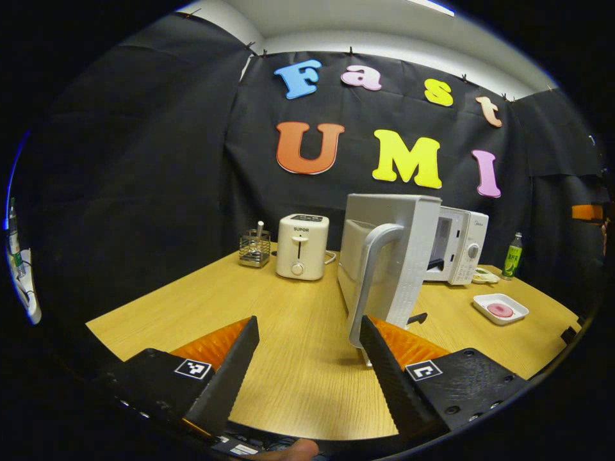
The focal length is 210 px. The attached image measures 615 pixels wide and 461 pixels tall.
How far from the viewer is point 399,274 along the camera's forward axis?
174mm

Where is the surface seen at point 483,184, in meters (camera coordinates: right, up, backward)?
(0.939, 0.290, -0.764)

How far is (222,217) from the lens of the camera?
3.039ft

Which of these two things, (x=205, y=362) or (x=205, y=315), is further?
(x=205, y=315)

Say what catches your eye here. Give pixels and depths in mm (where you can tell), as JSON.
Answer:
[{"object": "open door", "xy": [397, 256], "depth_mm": 182}, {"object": "wire utensil holder", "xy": [255, 248]}, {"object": "white toaster", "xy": [302, 246], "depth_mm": 490}, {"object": "table", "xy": [294, 346], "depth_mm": 259}]

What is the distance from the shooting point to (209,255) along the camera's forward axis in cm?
89.3

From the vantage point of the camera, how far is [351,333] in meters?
0.192

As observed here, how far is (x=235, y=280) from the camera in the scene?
466mm

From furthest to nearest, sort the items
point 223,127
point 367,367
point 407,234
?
point 223,127, point 367,367, point 407,234

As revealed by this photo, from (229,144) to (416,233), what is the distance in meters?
0.958

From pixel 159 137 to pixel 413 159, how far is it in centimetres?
112.7

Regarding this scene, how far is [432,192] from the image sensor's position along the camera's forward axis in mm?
840

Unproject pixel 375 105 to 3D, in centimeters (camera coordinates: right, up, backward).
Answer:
(34.2, 73.4, -83.0)

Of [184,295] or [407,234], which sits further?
[184,295]

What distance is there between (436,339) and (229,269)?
1.736 feet

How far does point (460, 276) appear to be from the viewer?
0.464 metres

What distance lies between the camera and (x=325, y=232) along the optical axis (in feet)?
1.657

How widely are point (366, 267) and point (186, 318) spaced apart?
311mm
